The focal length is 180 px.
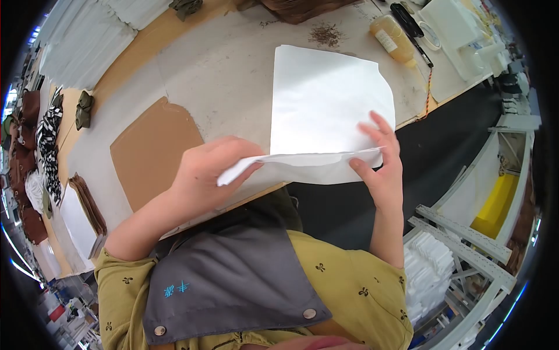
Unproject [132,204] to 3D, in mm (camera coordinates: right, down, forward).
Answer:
(-313, 74, 303)

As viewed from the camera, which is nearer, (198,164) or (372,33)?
(198,164)

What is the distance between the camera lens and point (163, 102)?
27.9 centimetres

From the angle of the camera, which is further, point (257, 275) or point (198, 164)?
point (257, 275)

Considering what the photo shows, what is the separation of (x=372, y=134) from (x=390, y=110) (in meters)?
0.09

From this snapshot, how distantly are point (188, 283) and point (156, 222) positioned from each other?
0.09 m

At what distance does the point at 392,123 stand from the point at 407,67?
135mm

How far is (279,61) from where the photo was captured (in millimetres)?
262

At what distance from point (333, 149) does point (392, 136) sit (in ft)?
0.34

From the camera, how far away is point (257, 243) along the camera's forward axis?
0.26 metres

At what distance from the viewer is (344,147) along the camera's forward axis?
0.28m

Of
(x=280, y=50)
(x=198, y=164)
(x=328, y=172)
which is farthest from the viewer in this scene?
(x=280, y=50)

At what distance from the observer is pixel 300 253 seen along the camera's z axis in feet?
0.79

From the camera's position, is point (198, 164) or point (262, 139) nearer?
point (198, 164)

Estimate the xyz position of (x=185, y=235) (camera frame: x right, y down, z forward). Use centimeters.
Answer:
(-19.3, 14.2, 34.5)

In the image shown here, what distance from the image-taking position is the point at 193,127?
0.28m

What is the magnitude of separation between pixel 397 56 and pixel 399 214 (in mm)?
302

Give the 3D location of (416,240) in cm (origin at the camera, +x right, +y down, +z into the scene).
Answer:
(97.7, 46.9, 86.6)

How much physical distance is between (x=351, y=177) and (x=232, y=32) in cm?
33.7

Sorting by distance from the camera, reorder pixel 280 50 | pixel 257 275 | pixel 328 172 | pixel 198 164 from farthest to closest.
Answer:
1. pixel 280 50
2. pixel 328 172
3. pixel 257 275
4. pixel 198 164

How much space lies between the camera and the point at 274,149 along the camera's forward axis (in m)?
0.28

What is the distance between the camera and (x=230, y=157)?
17.0cm

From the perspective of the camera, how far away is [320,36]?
263 mm
